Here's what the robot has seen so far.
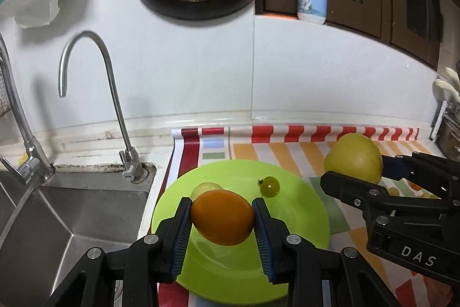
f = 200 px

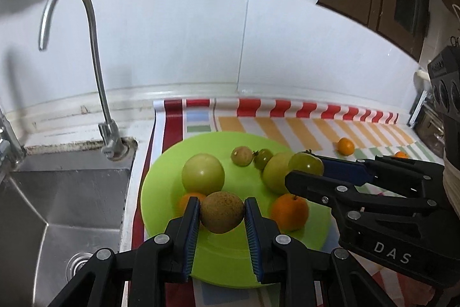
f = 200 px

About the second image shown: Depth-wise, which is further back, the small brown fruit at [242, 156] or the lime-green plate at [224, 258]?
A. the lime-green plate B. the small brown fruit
B. the small brown fruit
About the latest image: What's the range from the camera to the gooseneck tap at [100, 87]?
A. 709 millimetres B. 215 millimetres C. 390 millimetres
B. 215 millimetres
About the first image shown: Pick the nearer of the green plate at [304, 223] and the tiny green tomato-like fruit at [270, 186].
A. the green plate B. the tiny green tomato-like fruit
A. the green plate
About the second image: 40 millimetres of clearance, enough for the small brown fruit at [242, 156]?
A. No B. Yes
B. Yes
